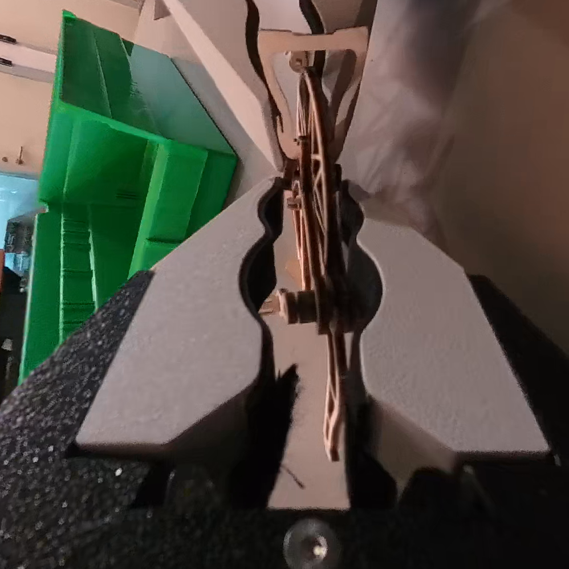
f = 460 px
Between the point at (222, 304) and the point at (485, 476), the one that comes first in depth is the point at (485, 476).
From the camera's viewpoint, the closer of the point at (138, 293) and the point at (121, 109) is the point at (138, 293).
In the depth comparison of the point at (180, 207) and the point at (451, 67), the closer one is the point at (451, 67).
The point at (121, 109) and the point at (222, 304) are 21.4 cm apart.
